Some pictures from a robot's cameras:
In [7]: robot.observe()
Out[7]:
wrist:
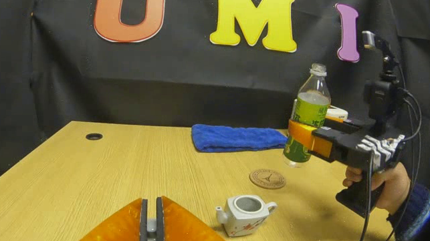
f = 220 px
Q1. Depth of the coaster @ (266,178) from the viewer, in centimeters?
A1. From the viewpoint of this photo, the coaster @ (266,178) is 49.7 cm away.

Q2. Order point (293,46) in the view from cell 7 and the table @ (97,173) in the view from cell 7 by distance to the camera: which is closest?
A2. Comparing point (293,46) in the view from cell 7 with the table @ (97,173) in the view from cell 7, the nearer to the camera is the table @ (97,173) in the view from cell 7.

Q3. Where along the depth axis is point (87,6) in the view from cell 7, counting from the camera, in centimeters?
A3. The distance from the camera to point (87,6) in the view from cell 7 is 60.4 cm.

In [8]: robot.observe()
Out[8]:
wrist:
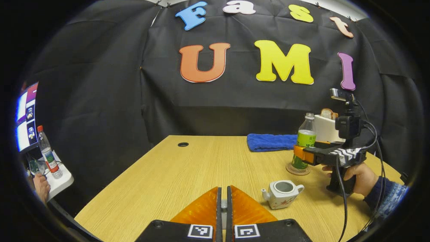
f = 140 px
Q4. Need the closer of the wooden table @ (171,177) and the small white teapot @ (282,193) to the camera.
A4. Between the small white teapot @ (282,193) and the wooden table @ (171,177), the nearer to the camera turns out to be the small white teapot.

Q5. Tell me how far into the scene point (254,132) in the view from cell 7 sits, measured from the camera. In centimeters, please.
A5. The distance between the camera and point (254,132) in the view from cell 7 comes out to 75.4 cm.

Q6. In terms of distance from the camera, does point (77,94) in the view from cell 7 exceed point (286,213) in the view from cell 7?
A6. Yes

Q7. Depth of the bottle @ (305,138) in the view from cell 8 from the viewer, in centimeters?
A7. From where the picture was taken, the bottle @ (305,138) in the view from cell 8 is about 32.9 cm away.

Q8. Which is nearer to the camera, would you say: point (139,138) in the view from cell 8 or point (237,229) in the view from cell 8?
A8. Of point (139,138) in the view from cell 8 and point (237,229) in the view from cell 8, the camera is closer to point (237,229) in the view from cell 8.

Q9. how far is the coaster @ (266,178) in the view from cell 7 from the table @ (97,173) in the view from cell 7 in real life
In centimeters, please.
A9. The estimated distance from the coaster @ (266,178) in the view from cell 7 to the table @ (97,173) in the view from cell 7 is 39.3 cm.

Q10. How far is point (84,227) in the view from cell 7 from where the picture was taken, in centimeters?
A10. From the lens, point (84,227) in the view from cell 7 is about 23.5 cm away.

